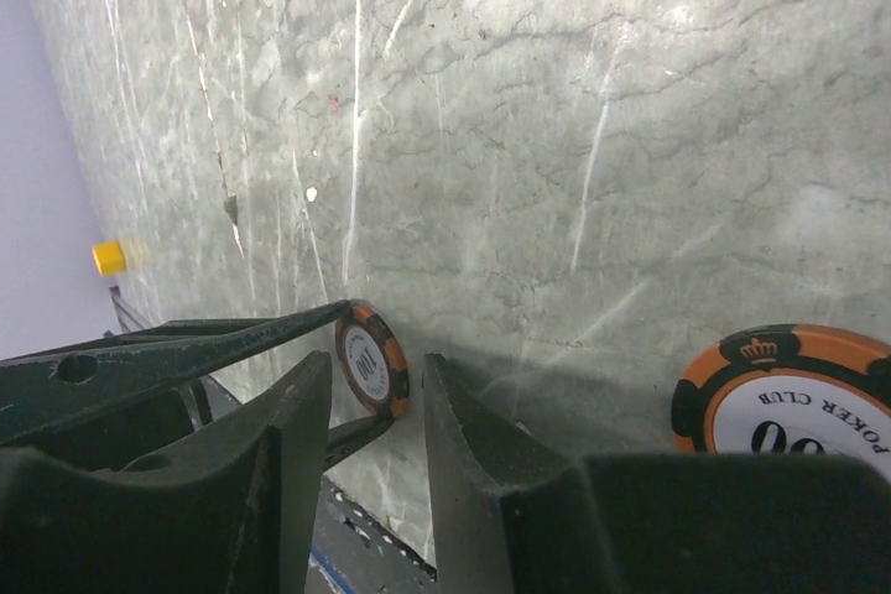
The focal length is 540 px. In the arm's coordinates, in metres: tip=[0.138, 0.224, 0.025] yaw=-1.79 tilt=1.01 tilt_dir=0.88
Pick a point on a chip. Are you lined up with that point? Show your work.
Chip: at (373, 361)
Spot straight below the gripper: (419, 344)
Gap right in the image: about -0.021 m
Gap up in the image: about -0.016 m
Image right, in the arm's axes = (cos(yaw), sin(yaw)) = (cos(-1.79), sin(-1.79)) = (-0.217, -0.976)
Image up, in the arm's axes = (-sin(yaw), cos(yaw)) = (0.976, -0.217)
Move = gap right * image right + gap up * image up = -0.021 * (-0.217, -0.976) + (-0.016) * (0.976, -0.217) = (-0.011, 0.024) m
Goal = tip + move = (0.138, 0.224) + (-0.011, 0.024) = (0.127, 0.248) m
Distance to move = sqrt((-0.011)^2 + 0.024^2) = 0.026 m
Lined up (within 0.02 m)? 0.026 >= 0.02, so no
